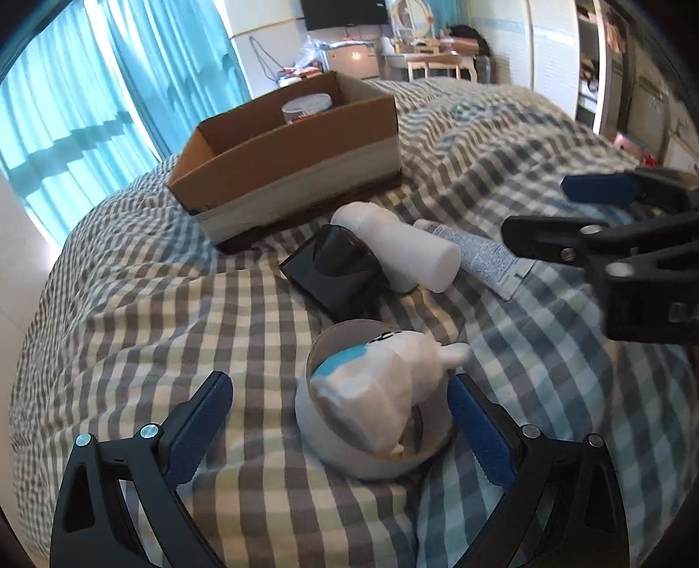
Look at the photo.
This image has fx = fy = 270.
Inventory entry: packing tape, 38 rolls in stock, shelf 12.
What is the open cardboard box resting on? The open cardboard box is resting on the bed.
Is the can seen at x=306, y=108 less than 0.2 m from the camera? no
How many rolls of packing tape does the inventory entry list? 38 rolls
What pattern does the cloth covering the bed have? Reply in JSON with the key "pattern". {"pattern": "checked"}
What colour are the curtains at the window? The curtains are light blue or turquoise.
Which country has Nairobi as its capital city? Kenya
